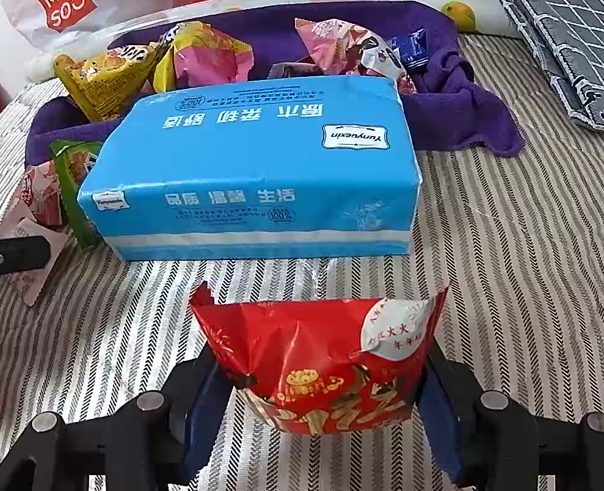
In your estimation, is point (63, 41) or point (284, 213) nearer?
point (284, 213)

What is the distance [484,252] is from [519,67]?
24.7 centimetres

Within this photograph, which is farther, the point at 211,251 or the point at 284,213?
the point at 211,251

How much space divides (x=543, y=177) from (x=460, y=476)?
0.681ft

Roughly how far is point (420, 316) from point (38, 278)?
213 mm

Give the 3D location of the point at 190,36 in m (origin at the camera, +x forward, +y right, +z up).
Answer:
(0.239, -0.085, 0.154)

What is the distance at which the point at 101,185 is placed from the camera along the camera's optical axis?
0.504ft

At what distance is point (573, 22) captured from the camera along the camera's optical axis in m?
0.279

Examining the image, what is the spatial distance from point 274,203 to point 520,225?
0.447ft

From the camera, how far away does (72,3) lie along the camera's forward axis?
34.4cm

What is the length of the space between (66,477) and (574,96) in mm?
375

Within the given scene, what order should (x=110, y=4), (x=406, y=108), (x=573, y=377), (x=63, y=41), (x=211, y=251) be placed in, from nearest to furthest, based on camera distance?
1. (x=573, y=377)
2. (x=211, y=251)
3. (x=406, y=108)
4. (x=110, y=4)
5. (x=63, y=41)

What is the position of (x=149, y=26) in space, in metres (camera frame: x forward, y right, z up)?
(0.355, -0.179, 0.249)

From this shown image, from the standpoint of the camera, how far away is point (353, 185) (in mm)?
140

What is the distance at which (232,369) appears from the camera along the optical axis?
0.293ft

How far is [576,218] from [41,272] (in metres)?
0.323

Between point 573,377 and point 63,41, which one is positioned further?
point 63,41

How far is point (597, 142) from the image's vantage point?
0.219m

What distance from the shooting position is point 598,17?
0.931ft

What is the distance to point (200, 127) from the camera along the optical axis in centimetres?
16.4

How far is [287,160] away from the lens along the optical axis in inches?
5.75

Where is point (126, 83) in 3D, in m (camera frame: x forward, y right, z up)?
(0.244, -0.135, 0.121)

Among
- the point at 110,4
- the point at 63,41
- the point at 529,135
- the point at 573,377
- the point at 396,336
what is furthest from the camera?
the point at 63,41
